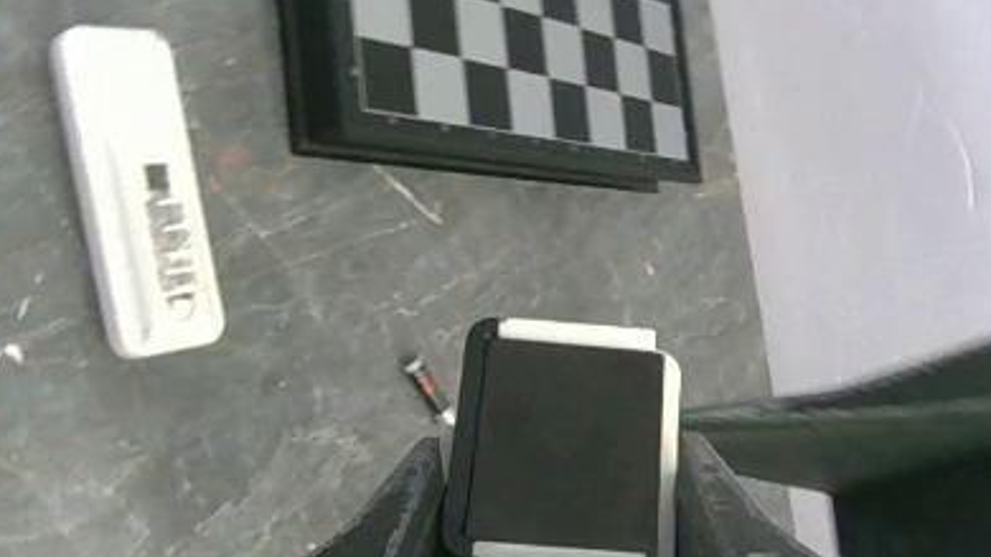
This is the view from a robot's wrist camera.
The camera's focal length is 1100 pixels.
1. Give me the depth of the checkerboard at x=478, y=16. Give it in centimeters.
Somewhere near 58.2 cm.
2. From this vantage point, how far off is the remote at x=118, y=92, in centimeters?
I'd estimate 43.1 cm.
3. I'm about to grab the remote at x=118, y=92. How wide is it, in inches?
1.8 in, roughly.
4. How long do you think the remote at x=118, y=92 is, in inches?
About 5.1 in, I think.
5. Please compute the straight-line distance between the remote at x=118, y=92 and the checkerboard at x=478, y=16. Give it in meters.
approx 0.211 m
